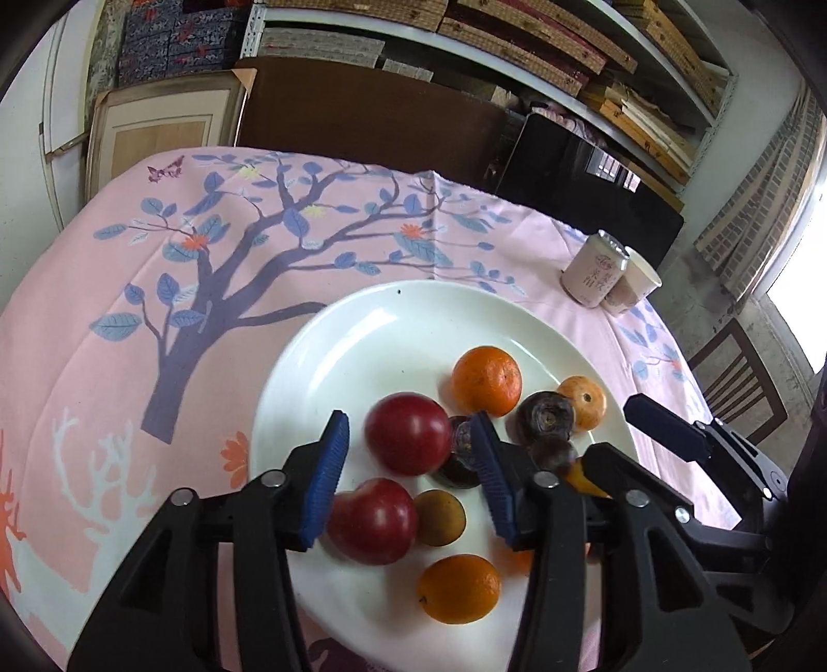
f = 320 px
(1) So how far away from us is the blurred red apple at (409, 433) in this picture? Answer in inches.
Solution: Estimated at 4.8 in.
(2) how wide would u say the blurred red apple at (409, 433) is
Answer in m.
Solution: The blurred red apple at (409, 433): about 0.038 m.
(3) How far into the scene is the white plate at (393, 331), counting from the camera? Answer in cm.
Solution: About 21.0 cm from the camera.
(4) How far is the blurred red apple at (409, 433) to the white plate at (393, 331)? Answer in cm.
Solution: Estimated: 9.9 cm.
